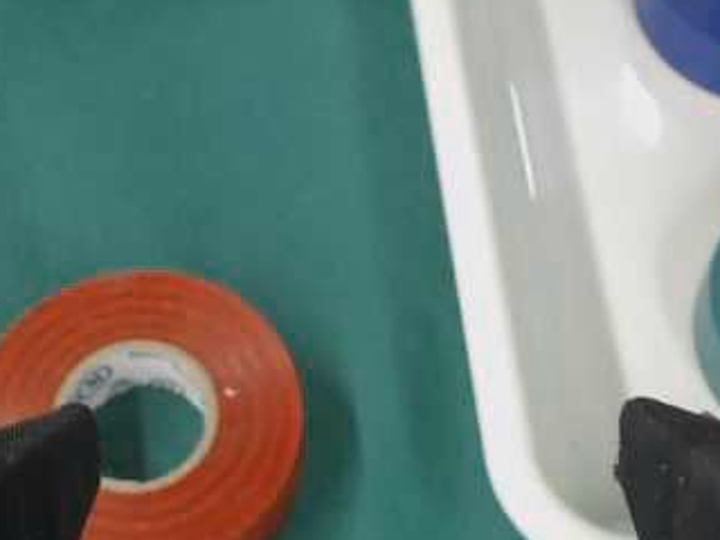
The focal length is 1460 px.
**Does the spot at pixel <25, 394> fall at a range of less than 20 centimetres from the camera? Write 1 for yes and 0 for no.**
0

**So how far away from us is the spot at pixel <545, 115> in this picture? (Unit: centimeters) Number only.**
37.8

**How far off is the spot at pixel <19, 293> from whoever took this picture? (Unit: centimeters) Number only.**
35.2

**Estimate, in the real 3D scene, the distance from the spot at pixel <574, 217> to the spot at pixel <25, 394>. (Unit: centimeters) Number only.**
13.9

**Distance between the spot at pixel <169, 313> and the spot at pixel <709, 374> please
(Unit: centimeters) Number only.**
12.5

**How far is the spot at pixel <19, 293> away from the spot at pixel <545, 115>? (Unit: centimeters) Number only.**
13.9

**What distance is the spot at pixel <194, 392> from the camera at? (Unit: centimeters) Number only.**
33.2

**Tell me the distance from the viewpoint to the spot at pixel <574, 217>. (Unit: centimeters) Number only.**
36.3

